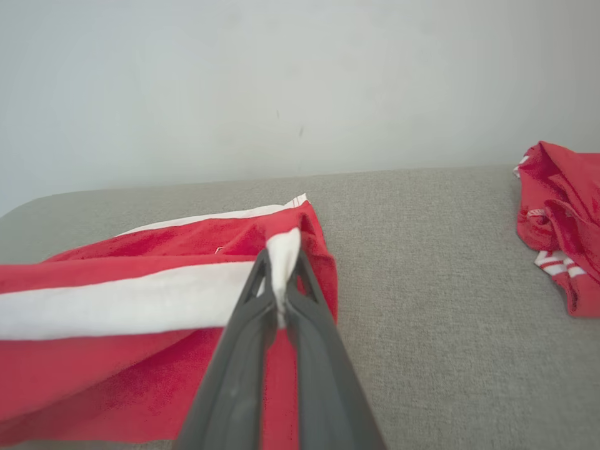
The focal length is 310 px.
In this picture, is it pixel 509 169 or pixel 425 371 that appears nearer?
pixel 425 371

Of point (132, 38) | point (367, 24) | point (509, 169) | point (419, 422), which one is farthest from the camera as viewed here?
point (132, 38)

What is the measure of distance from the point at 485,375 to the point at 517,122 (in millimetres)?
384

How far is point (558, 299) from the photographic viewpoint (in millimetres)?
201

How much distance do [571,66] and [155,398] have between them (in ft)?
1.77

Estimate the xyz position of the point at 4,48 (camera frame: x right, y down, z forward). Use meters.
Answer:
(-0.526, -0.315, 0.507)

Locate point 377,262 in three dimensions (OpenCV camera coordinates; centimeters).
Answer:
(6.1, 2.9, 24.7)

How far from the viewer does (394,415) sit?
16.8 cm

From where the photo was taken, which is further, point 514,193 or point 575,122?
point 575,122

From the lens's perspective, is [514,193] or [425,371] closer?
[425,371]

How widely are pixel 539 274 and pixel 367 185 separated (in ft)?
0.57

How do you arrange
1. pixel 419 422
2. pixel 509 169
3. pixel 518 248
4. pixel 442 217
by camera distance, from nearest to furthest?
pixel 419 422
pixel 518 248
pixel 442 217
pixel 509 169

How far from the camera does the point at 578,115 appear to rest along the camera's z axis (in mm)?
398

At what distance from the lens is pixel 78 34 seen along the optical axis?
18.24 inches

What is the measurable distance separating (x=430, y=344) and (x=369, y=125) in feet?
1.16

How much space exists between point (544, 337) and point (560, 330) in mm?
12

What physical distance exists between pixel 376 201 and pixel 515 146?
27.9 centimetres

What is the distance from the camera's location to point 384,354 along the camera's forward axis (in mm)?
193

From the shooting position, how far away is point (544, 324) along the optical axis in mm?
190

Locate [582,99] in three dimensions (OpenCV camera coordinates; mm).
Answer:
(357, -158, 385)

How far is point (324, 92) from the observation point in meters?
0.45

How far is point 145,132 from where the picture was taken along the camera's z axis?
0.56m

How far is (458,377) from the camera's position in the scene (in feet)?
0.58
